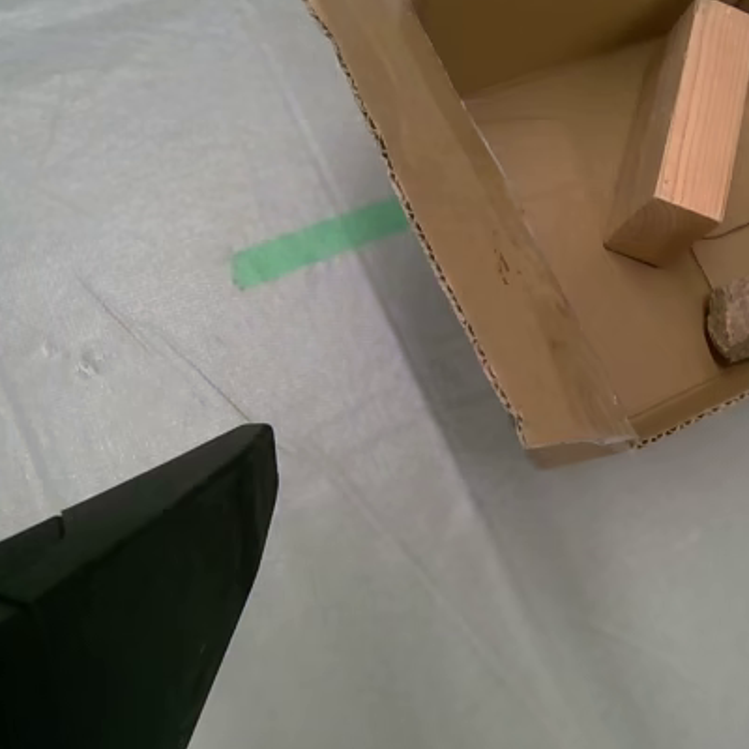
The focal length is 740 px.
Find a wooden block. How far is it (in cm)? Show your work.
Location: (680, 150)
Endpoints: (653, 264), (719, 3)
Size in pixels = sqrt((719 - 653)**2 + (264 - 3)**2) = 269 px
Physical size ~ 13.9 cm
Distance from the camera = focal length * physical size / size in pixels = 740 * 13.9 / 269 = 38.2 cm
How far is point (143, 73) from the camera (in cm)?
37.3
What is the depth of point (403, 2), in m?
0.285
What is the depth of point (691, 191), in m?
0.345
